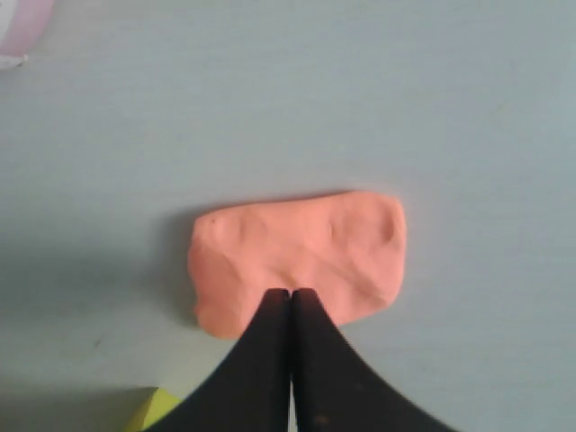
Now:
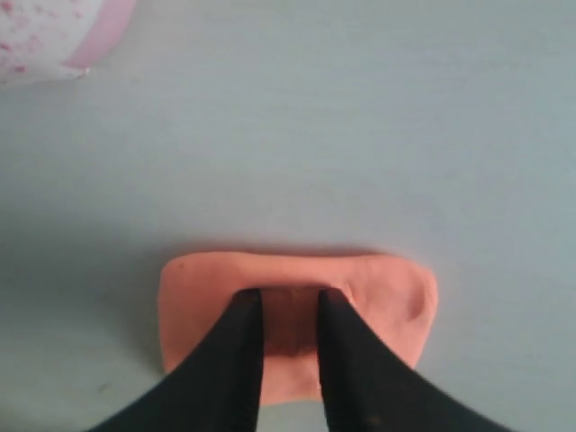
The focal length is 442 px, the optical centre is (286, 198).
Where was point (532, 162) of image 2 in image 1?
[439, 71]
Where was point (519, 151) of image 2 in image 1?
[426, 63]
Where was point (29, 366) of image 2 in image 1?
[34, 337]
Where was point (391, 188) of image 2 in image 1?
[319, 118]
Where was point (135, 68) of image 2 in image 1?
[67, 48]
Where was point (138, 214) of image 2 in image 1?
[100, 182]
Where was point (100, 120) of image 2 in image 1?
[46, 102]
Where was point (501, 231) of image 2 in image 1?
[424, 139]
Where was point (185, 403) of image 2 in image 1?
on the gripper
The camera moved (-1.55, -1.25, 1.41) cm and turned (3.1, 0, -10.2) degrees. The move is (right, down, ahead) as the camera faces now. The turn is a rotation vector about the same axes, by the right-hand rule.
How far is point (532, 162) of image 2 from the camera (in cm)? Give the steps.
Match in image 1: (439, 71)
Lens distortion: small
Without the rotation = (439, 71) rotated by (-3.1, 0, 10.2) degrees = (455, 125)
Parallax in x = 455 - 532 = -77 px
Pixels from centre = 455 - 286 = 169 px
Depth = (focal length * move right - pixels from centre * move ahead) / parallax = (442 * (-1.55) - 169 * 1.41) / (-77) = (-685.1 - 238.29) / (-77) = -923.39 / (-77) = 12.0 cm
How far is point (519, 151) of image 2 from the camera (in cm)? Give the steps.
Match in image 1: (426, 63)
Lens distortion: small
Without the rotation = (426, 63) rotated by (-3.1, 0, 10.2) degrees = (443, 115)
Parallax in x = 443 - 519 = -76 px
Pixels from centre = 443 - 286 = 157 px
Depth = (focal length * move right - pixels from centre * move ahead) / parallax = (442 * (-1.55) - 157 * 1.41) / (-76) = (-685.1 - 221.37) / (-76) = -906.47 / (-76) = 11.9 cm
